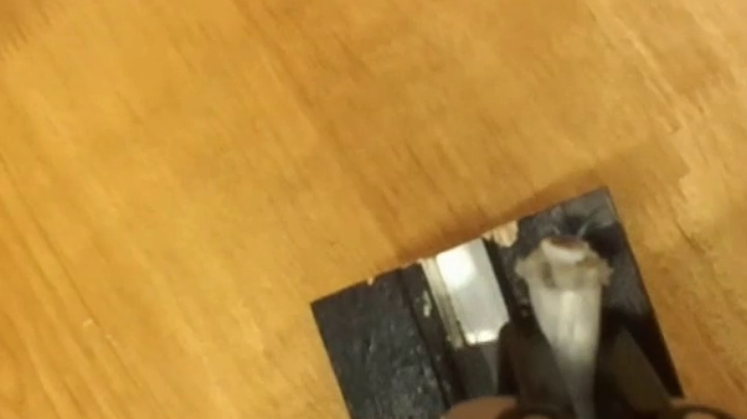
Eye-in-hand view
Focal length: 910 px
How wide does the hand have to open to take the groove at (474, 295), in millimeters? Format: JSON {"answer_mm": 15}
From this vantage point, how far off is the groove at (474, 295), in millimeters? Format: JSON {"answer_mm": 192}
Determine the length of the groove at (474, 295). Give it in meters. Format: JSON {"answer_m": 0.021}
